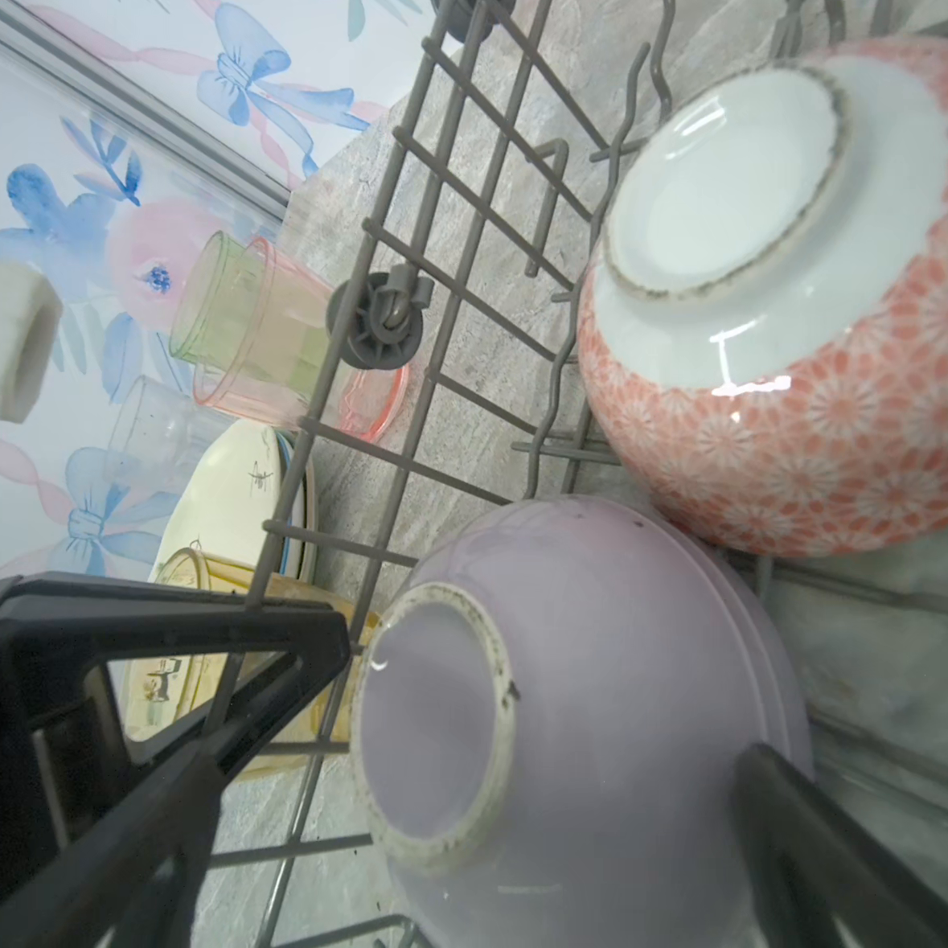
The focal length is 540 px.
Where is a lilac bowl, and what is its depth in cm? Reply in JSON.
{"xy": [578, 664], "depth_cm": 10.1}
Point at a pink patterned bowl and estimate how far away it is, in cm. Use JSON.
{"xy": [863, 296], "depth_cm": 9.5}
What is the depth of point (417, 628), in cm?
12.0
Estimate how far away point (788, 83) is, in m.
0.10
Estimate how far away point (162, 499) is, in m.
0.59
